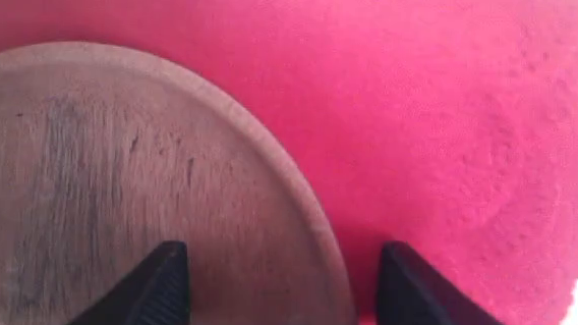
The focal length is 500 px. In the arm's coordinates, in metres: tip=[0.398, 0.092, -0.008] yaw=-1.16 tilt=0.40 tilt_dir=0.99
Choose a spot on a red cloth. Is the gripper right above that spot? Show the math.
Red cloth: pixel (429, 79)
Going straight down, the gripper lands at: (288, 280)
Error right in the image ≈ 0.032 m
Error up in the image ≈ 0.047 m
Image right, in the arm's axes = (cos(yaw), sin(yaw)) = (cos(-1.16), sin(-1.16)) = (0.399, -0.917)
Image up, in the arm's axes = (-sin(yaw), cos(yaw)) = (0.917, 0.399)
Move = error right × image right + error up × image up = 0.032 × (0.399, -0.917) + 0.047 × (0.917, 0.399) = (0.056, -0.011) m
New position = tip + move = (0.398, 0.092) + (0.056, -0.011) = (0.454, 0.081) m
Distance to move = √(0.056² + (-0.011)²) = 0.057 m
Lined up (within 0.02 m)? 0.057 ≥ 0.02, so no
